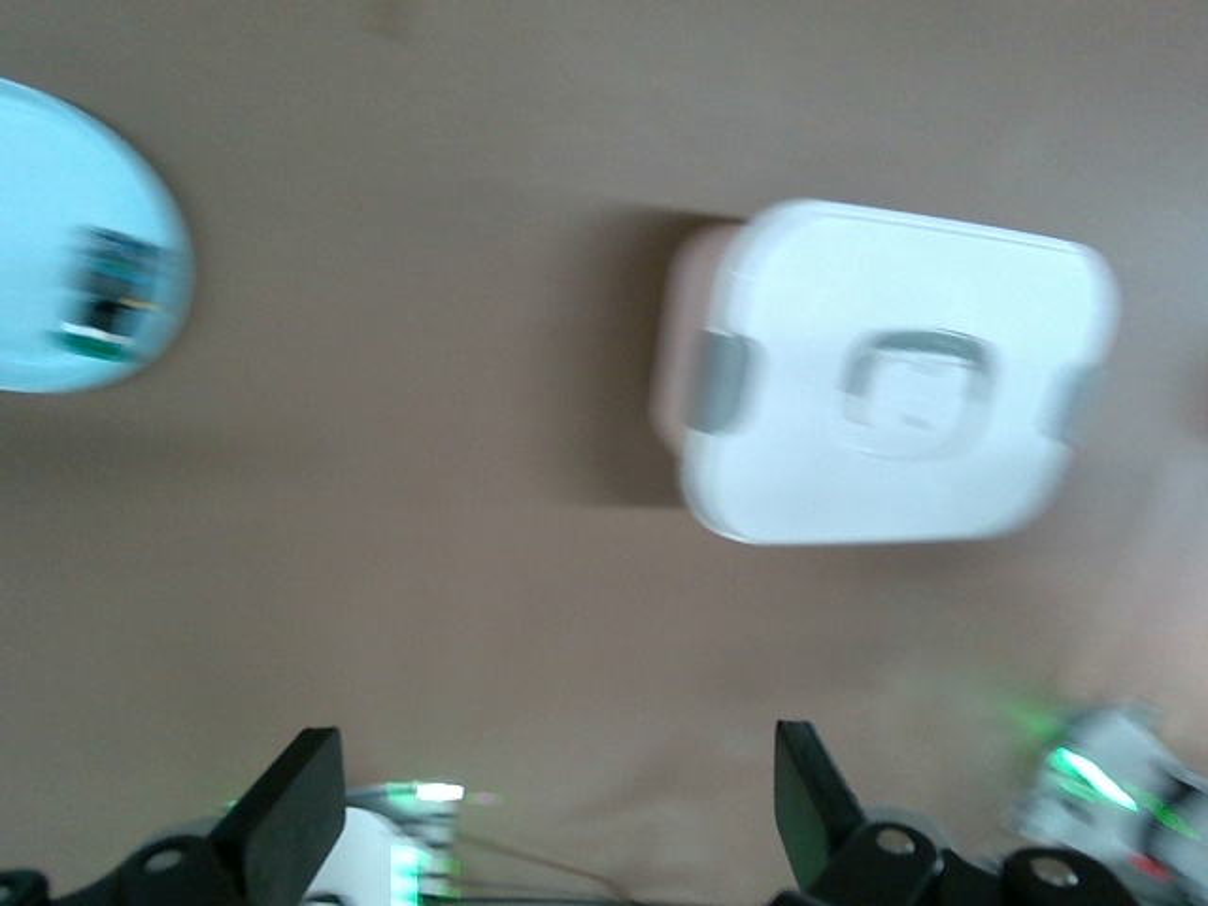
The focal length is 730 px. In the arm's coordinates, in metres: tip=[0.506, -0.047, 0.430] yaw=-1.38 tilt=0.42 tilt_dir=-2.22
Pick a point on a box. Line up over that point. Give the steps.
Box: pixel (888, 369)
Spot straight below the gripper: (428, 333)
Offset right in the picture: about 0.303 m
Offset up in the picture: about -0.023 m
Picture right, in the arm's axes = (cos(yaw), sin(yaw)) = (cos(-1.38), sin(-1.38)) = (0.190, -0.982)
Picture up, in the arm's axes = (-sin(yaw), cos(yaw)) = (0.982, 0.190)
Move = offset right * picture right + offset up * picture up = 0.303 * (0.190, -0.982) + (-0.023) * (0.982, 0.190) = (0.035, -0.302) m
New position = tip + move = (0.506, -0.047) + (0.035, -0.302) = (0.541, -0.349) m
Distance to move = sqrt(0.035^2 + (-0.302)^2) = 0.304 m
Lined up before moving (within 0.02 m)? 0.304 >= 0.02, so no
